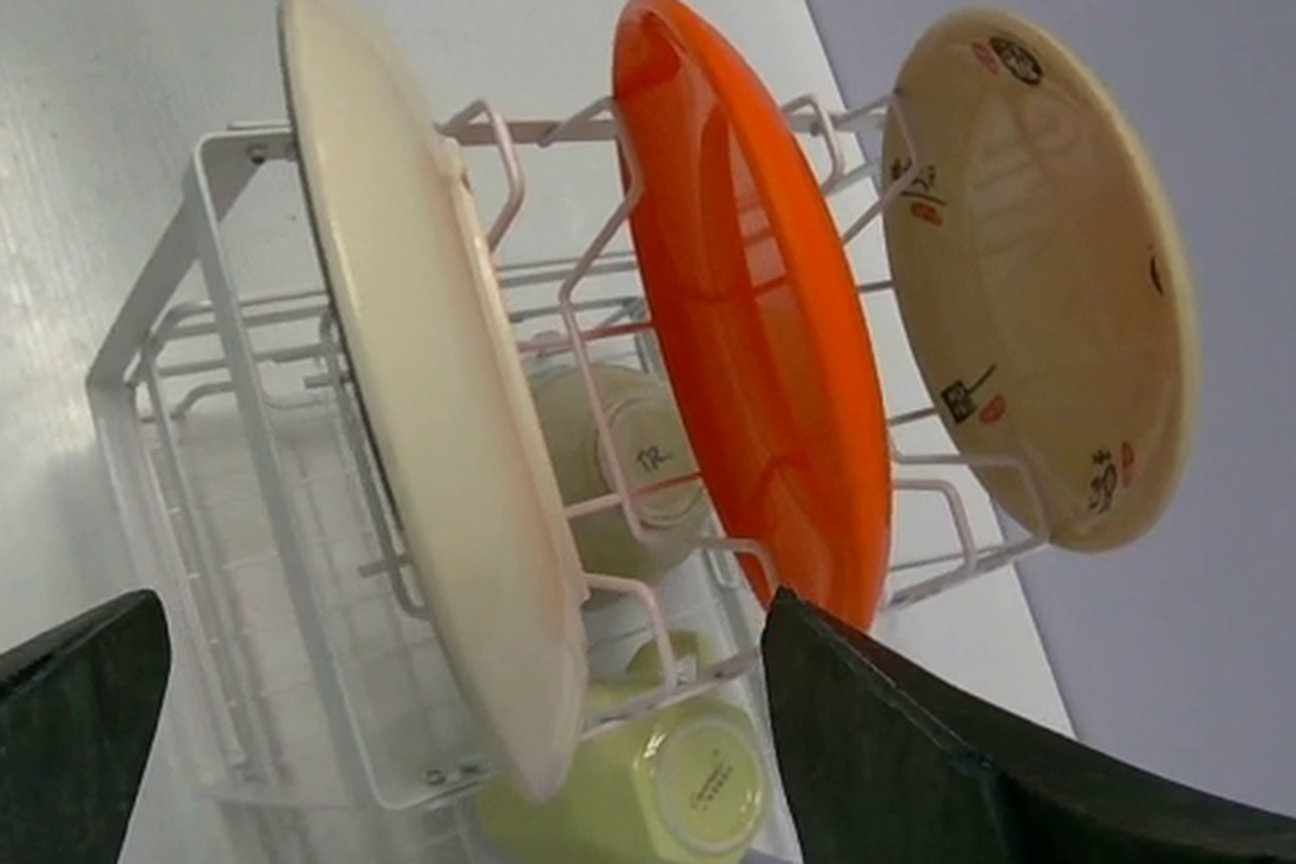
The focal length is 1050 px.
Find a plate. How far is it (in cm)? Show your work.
Position in the image: (1044, 281)
Edges: (960, 15), (1122, 542)
Size in the image = √((1122 - 960)² + (542 - 15)²) = 551 px
Actual size ≈ 14.2 cm
Depth = focal length · actual size / size in the image = 1050 · 14.2 / 551 = 27.1 cm
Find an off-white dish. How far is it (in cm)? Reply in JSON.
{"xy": [409, 268], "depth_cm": 14.3}
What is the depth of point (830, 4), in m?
0.703
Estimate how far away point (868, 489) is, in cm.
17.9
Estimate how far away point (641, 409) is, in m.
0.447
